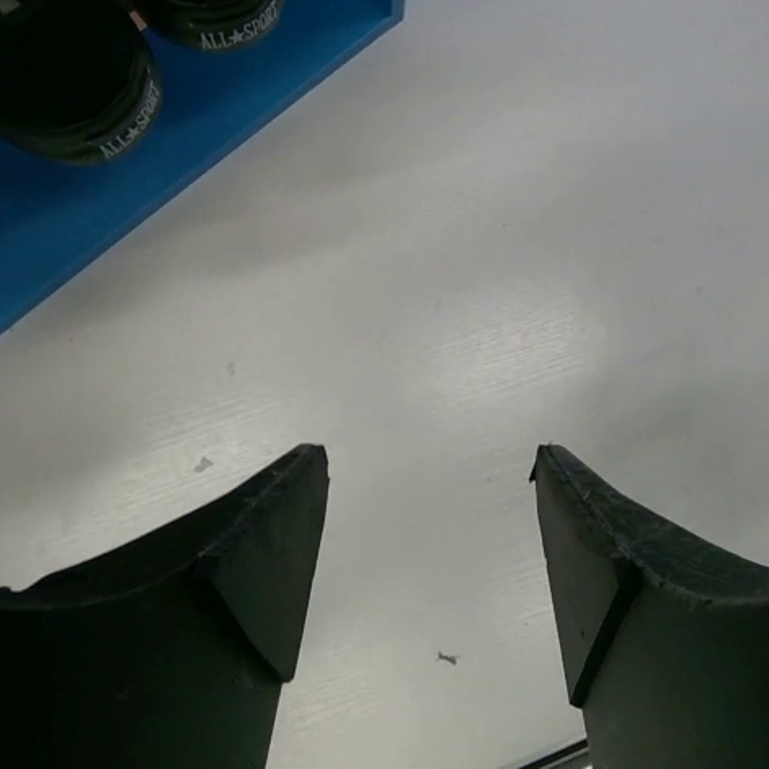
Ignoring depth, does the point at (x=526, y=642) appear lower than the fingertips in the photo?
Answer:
Yes.
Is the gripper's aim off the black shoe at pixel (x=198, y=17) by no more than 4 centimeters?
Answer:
no
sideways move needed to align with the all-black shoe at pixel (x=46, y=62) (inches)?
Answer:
That's 5.1 inches left.
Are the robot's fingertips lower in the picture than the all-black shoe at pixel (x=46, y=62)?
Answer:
Yes.
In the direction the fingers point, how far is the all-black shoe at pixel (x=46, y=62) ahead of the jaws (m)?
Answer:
Still 0.135 meters.
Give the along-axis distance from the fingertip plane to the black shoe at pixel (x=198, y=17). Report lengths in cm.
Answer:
About 18.1 centimeters.
